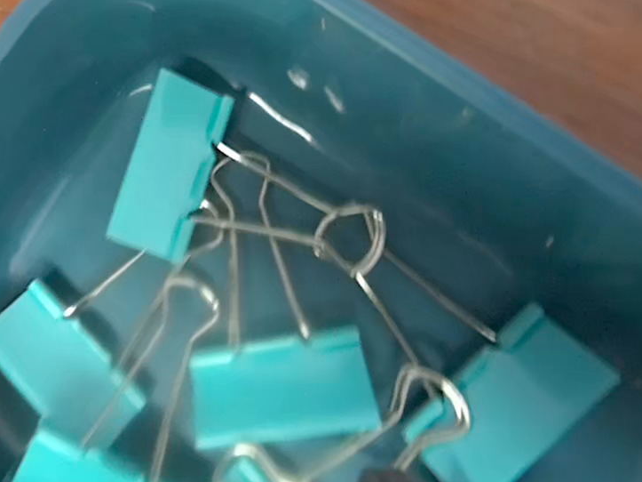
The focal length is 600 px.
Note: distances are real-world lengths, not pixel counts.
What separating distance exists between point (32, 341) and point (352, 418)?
0.312 feet

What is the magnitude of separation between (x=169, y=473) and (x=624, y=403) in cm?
13.0

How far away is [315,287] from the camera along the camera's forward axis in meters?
0.198

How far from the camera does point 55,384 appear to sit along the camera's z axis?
0.573 ft

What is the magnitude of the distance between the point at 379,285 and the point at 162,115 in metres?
0.082

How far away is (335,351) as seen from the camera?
18.4 centimetres

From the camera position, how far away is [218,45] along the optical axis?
0.169 m

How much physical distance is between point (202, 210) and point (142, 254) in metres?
0.024

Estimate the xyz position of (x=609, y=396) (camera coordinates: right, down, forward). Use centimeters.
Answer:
(7.5, 3.9, 20.8)

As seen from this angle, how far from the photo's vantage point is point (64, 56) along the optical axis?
0.476 ft

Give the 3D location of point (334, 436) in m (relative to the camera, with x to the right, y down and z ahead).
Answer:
(0.001, 0.054, 0.197)

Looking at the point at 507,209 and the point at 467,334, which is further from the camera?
the point at 467,334

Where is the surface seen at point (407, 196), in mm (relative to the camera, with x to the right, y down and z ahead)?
(23, -13, 197)

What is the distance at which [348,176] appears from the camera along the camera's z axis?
19.8 centimetres

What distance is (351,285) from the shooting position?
19.9cm

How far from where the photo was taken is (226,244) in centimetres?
19.5

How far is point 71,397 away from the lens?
176 mm

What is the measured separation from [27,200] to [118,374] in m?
0.059

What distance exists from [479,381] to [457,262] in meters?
0.032

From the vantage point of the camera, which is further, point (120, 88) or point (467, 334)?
point (467, 334)
